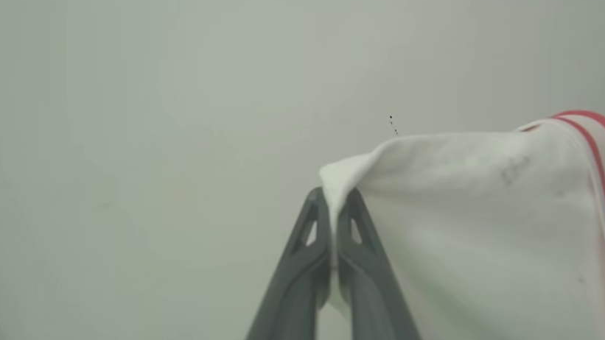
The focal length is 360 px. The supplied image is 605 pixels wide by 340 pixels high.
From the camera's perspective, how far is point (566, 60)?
1.892 ft

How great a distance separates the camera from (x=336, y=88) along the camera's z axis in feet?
1.63

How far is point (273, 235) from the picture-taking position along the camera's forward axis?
0.53 meters

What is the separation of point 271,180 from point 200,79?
0.16 m

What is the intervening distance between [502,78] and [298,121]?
35.2 centimetres

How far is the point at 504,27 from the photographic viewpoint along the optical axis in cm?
55.9

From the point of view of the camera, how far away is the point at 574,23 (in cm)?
57.4

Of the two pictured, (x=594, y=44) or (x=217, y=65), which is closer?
(x=217, y=65)

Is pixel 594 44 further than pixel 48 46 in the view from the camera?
Yes

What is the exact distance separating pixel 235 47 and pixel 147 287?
0.41 metres

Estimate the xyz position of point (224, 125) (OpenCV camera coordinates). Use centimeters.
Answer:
(-9.9, -5.7, 48.1)

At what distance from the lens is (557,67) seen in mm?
577

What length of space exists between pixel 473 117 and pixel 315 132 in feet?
0.88

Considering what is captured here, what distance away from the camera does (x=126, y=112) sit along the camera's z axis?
45.9cm

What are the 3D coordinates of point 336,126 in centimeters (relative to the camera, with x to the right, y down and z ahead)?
(4.7, -6.0, 49.7)

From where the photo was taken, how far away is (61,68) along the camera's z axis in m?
0.44

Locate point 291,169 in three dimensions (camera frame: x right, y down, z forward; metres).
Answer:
(-0.014, 0.000, 0.491)

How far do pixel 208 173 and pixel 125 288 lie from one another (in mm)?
295

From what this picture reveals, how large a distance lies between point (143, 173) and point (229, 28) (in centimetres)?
21.0

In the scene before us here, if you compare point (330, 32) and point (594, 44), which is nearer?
point (330, 32)

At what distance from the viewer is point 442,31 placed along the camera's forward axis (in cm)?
53.5
